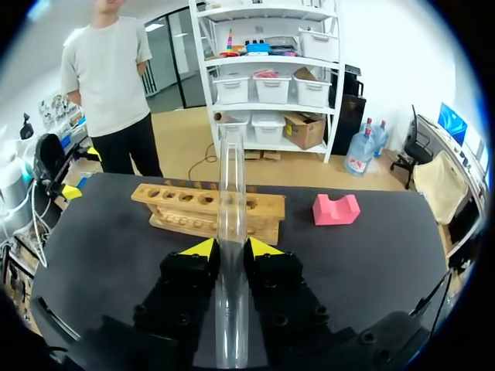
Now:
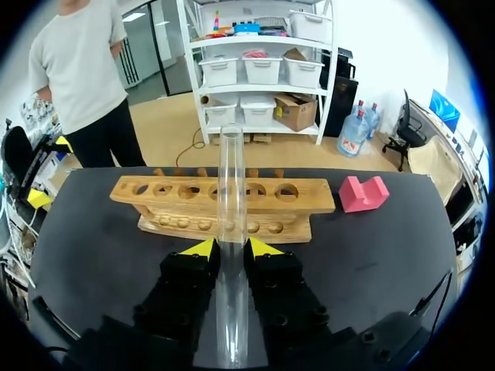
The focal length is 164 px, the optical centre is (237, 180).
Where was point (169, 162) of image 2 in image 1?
[182, 173]
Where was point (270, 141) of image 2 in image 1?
[279, 159]
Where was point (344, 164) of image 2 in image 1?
[350, 182]
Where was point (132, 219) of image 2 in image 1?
[145, 216]
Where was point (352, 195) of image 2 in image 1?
[320, 210]
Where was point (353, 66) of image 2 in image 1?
[361, 84]
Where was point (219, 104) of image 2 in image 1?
[231, 121]
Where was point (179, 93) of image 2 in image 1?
[194, 107]
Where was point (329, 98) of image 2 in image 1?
[337, 117]
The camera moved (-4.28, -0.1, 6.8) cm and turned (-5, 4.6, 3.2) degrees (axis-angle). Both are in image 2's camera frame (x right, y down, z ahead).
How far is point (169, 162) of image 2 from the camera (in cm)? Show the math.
Match in image 1: (182, 173)
Lens distortion: small
Without the rotation = (182, 173) rotated by (5, -4.6, -3.2) degrees = (166, 162)
Parallax in x = 166 - 169 = -3 px, too small to triangulate
Estimated depth ~ 149.9 cm
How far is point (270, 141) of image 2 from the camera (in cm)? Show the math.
Match in image 1: (279, 159)
Lens distortion: small
Without the rotation = (279, 159) rotated by (5, -4.6, -3.2) degrees = (264, 143)
Parallax in x = 264 - 270 = -6 px, too small to triangulate
Estimated depth ~ 155.1 cm
